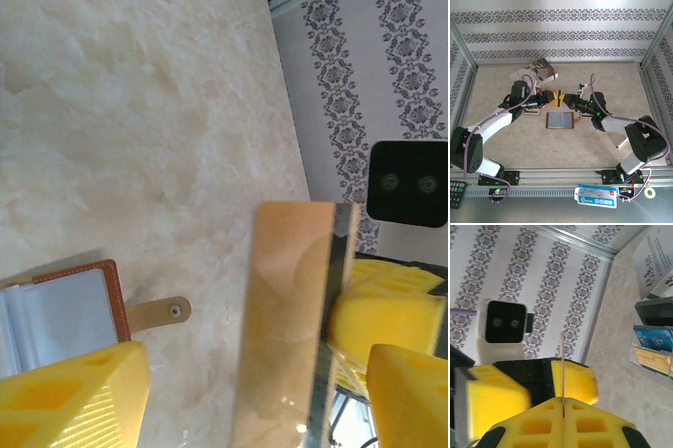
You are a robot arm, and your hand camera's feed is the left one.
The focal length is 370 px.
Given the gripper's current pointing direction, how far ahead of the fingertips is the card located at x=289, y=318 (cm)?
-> 1.6 cm
